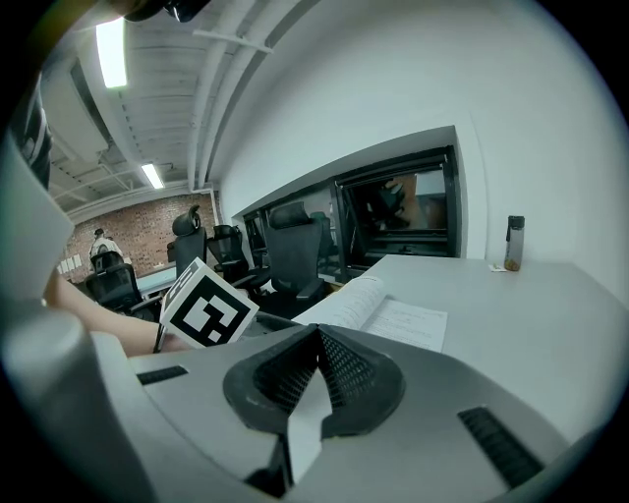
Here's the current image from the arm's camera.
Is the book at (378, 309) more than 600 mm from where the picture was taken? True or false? False.
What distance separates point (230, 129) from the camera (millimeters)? Point (230, 129) has a depth from the camera of 1676 mm.
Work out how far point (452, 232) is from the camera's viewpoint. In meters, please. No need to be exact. The z-distance from the camera to point (452, 232) is 0.72 m.
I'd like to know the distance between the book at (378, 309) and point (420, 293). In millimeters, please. From the book at (378, 309) to point (420, 293) it is 154 mm.
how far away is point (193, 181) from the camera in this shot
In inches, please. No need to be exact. Measured from the camera, point (193, 181) is 99 in away.
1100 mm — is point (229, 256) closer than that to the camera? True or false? False.
